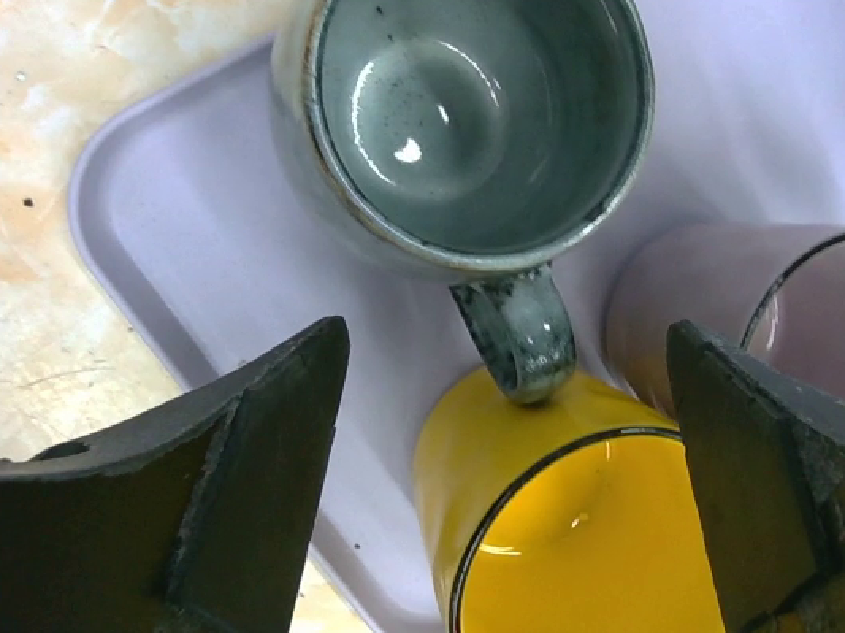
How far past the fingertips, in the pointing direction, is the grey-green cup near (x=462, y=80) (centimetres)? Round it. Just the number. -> 10
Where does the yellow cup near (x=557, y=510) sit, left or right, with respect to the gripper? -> right
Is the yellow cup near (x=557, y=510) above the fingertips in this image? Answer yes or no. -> no
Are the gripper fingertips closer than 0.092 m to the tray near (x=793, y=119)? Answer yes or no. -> no
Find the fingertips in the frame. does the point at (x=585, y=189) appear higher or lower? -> higher
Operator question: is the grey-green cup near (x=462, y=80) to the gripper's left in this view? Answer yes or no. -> yes
